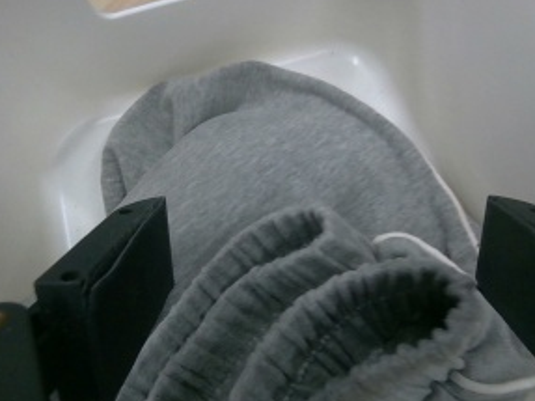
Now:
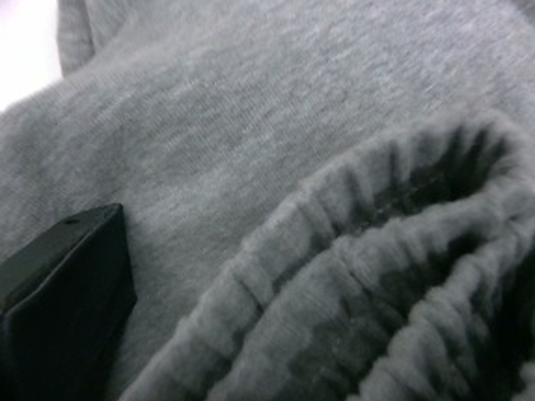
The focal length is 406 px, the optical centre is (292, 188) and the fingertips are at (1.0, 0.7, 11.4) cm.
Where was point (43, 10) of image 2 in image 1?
[87, 163]
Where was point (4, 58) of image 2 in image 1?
[66, 199]
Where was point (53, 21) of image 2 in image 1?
[98, 172]
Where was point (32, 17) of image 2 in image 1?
[81, 169]
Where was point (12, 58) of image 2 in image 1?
[70, 198]
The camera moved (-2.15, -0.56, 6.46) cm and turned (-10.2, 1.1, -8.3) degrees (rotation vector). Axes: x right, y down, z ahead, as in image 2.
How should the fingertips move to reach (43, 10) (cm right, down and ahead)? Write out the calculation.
Same point in image 1: (87, 163)
Lens distortion: small
Without the rotation = (87, 163) rotated by (10.2, -1.1, 8.3) degrees = (81, 57)
Shift in y = 57 - 10 = 47 px
Pixels from centre = 57 - 188 = -131 px
Depth = (focal length · move down - pixels from centre · move ahead) / shift = (406 · (-0.56) - (-131) · 6.46) / 47 = (-227.36 - (-846.26)) / 47 = 618.9 / 47 = 13.2 cm
Right of the camera ≈ -8.2 cm
Down from the camera ≈ -5.9 cm
Offset = (right, down, depth) - fingertips = (-8.2, -5.9, 13.2) - (1.0, 0.7, 11.4) = (-9.2, -6.6, 1.8) cm
Between the fingers? no
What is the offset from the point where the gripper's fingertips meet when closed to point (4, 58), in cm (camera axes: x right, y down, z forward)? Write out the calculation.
Same point in image 1: (66, 199)
Lens distortion: small
Without the rotation = (66, 199) rotated by (10.2, -1.1, 8.3) degrees = (58, 92)
Shift in x = 58 - 4 = 54 px
Pixels from centre = 58 - 292 = -234 px
Depth = (focal length · move right - pixels from centre · move ahead) / shift = (406 · (-2.15) - (-234) · 6.46) / 54 = (-872.9 - (-1511.64)) / 54 = 638.74 / 54 = 11.8 cm
Right of the camera = (x - centre x) · depth / focal length = (4 - 292) · 11.8 / 406 = -8.4 cm
Down from the camera = (y - centre y) · depth / focal length = (58 - 188) · 11.8 / 406 = -3.8 cm
Offset = (right, down, depth) - fingertips = (-8.4, -3.8, 11.8) - (1.0, 0.7, 11.4) = (-9.4, -4.5, 0.4) cm
Between the fingers? no
